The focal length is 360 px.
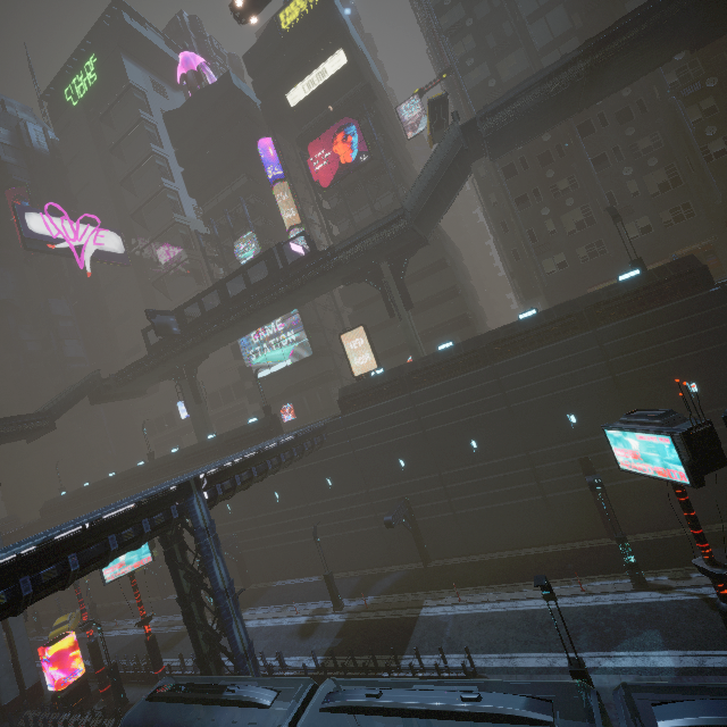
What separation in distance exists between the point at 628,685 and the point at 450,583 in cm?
1089

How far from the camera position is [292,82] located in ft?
132

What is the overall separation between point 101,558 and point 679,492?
19.9m

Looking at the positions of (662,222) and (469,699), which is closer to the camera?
(469,699)

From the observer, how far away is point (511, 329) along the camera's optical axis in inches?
931

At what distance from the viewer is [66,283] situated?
68062 millimetres

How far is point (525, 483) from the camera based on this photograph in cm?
2352

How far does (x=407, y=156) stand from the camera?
4712 cm

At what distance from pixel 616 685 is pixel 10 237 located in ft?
353

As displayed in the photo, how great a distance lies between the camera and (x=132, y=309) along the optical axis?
200 ft

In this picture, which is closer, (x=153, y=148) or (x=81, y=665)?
(x=81, y=665)

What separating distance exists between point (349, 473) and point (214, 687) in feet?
55.2

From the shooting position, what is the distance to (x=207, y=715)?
13.5m

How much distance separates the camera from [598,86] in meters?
23.0

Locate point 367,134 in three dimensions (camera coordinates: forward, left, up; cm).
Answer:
(3822, -42, 2407)

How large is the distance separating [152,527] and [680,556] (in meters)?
25.3

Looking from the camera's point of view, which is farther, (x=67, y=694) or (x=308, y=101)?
(x=308, y=101)

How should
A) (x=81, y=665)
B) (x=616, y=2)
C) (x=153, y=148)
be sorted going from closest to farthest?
(x=616, y=2) → (x=81, y=665) → (x=153, y=148)

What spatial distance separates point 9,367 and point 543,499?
102561mm

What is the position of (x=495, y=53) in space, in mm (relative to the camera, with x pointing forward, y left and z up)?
(32125, -11696, 27356)

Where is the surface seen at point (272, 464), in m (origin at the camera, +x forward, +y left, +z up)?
(22.77, 5.73, -6.30)

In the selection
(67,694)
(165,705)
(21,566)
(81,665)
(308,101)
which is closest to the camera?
(21,566)

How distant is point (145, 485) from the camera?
3894 centimetres
